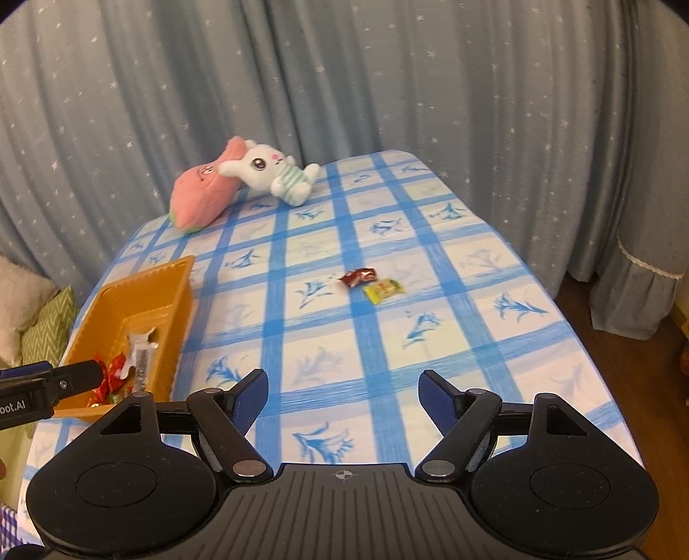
The distance of the wooden floor at (616, 373) from the yellow candy at (384, 290) is about 121.1 centimetres.
The red candy at (358, 277) is at a depth of 42.2 centimetres.
The wooden floor at (616, 373) has a depth from the camera of 90.9 centimetres.
Looking through the camera, point (414, 241) is about 47.9 centimetres away.
As far as I can tell, point (374, 100) is 79.4 centimetres from the camera.
The direct distance between point (467, 361) and the red candy at (358, 277) works out to 18.0 centimetres.
The distance separating point (374, 100) and point (275, 103) is roughly 26.7 centimetres.
